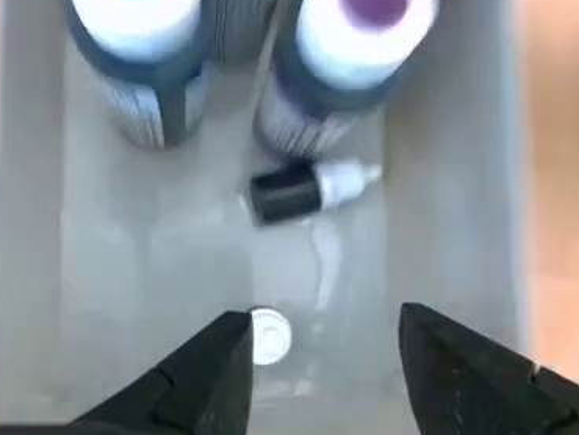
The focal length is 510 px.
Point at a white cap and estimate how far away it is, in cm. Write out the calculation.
Pixel: (140, 21)
Edge pixels: (74, 6), (199, 6)
Size in pixels = 199 - 74 = 125 px
Real size: about 2.5 cm
Depth = focal length * real size / size in pixels = 510 * 2.5 / 125 = 10.2 cm
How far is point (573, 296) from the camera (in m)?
0.223
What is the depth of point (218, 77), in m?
0.201
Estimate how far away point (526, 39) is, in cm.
22.7
